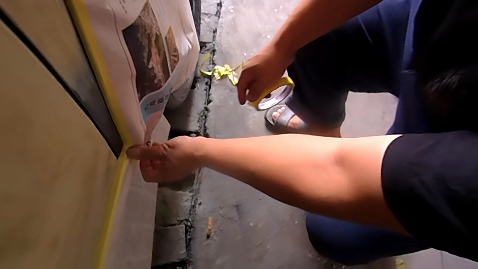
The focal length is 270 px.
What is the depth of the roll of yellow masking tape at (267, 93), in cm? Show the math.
Edges: (255, 109), (292, 80)
Real size ≈ 9.3 cm
Apparent size = √((292 − 255)² + (109 − 80)²) = 47 px
Depth = focal length × real size ÷ apparent size = 270 × 9.3 ÷ 47 = 53.4 cm
